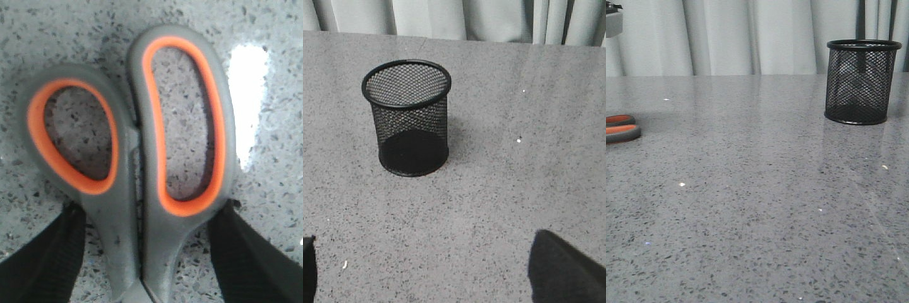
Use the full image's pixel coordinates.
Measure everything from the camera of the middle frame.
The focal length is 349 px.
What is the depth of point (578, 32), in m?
0.618
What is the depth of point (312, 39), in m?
0.657
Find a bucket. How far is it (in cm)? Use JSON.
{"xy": [408, 118], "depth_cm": 32.8}
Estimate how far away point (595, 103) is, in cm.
46.7
